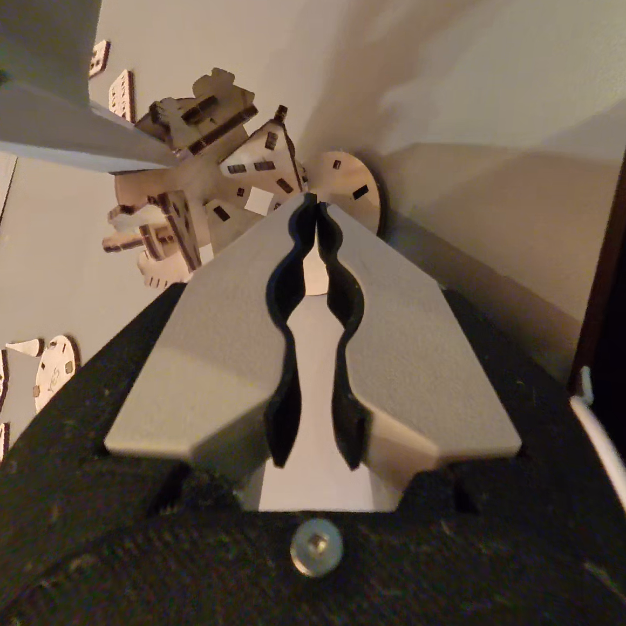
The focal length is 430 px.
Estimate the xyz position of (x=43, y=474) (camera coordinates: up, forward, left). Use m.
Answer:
(-0.021, 0.066, 0.037)

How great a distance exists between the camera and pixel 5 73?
0.074 metres

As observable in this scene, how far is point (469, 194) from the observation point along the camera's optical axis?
0.124 m

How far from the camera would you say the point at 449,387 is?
7.6 cm

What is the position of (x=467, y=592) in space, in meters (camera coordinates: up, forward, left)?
(-0.029, 0.051, -0.017)

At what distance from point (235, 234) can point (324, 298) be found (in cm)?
3.9

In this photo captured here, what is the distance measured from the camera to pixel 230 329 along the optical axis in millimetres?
87

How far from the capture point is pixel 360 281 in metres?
0.098

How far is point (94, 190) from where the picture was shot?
0.281m

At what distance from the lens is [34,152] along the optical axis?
90 millimetres

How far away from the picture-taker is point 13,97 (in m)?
0.077

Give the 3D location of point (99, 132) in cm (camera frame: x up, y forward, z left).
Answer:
(4.3, 9.7, 4.9)

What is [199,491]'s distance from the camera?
0.063 metres
